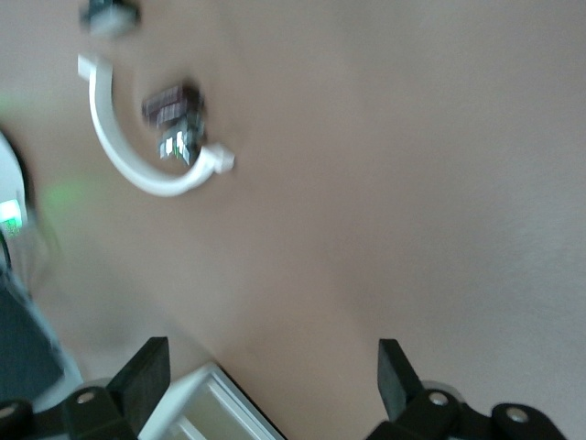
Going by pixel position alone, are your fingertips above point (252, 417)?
yes
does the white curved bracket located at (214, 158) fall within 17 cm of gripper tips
no
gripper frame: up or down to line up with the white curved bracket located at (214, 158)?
up
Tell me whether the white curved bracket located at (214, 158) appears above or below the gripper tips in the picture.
above
